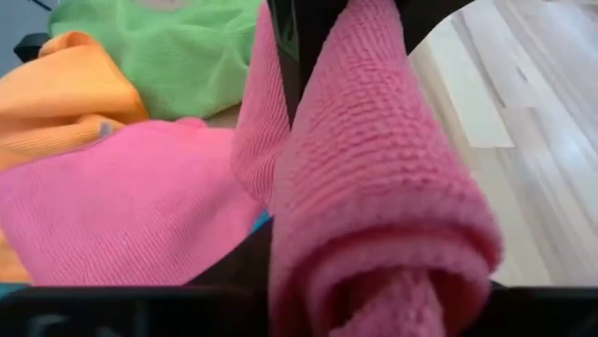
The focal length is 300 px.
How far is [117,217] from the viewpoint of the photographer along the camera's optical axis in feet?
0.531

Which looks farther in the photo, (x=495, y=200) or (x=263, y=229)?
(x=495, y=200)

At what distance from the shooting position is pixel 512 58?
13.15 inches

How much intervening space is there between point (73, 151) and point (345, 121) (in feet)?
0.694

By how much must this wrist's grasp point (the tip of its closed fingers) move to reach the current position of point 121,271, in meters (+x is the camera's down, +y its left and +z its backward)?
(0.029, 0.093, -0.031)

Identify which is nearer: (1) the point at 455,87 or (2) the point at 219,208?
(2) the point at 219,208

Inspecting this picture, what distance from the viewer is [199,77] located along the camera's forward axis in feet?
0.857

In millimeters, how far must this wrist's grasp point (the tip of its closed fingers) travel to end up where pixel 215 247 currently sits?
86

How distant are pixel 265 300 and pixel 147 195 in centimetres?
14.1

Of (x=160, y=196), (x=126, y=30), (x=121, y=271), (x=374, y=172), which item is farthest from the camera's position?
(x=126, y=30)

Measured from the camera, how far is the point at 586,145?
0.266m

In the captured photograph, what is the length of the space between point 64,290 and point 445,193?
0.180 ft

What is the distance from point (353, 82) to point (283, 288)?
4.5cm

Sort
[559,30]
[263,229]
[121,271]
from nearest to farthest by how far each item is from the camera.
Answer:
[263,229] < [121,271] < [559,30]

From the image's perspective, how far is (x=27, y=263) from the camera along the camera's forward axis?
0.142m

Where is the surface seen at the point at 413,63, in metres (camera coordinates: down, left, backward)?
(-0.115, -0.123, -0.325)

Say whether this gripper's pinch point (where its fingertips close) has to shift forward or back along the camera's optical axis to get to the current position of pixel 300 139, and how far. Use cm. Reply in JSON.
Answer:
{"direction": "back", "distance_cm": 4.0}

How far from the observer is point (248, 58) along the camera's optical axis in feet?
0.857

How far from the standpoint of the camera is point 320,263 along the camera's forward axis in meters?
0.056

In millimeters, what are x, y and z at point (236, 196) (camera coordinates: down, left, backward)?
(17, 41, -201)

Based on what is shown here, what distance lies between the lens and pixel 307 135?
6.8 cm

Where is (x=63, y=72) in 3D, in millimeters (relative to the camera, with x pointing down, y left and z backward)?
(-77, 188, -239)

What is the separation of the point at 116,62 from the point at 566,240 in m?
0.379

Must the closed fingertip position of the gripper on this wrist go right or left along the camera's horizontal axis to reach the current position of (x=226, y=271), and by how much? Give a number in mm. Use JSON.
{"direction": "left", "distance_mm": 26}

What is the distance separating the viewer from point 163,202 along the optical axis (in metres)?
0.173

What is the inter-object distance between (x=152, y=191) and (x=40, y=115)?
4.91 inches

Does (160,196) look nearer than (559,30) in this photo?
Yes
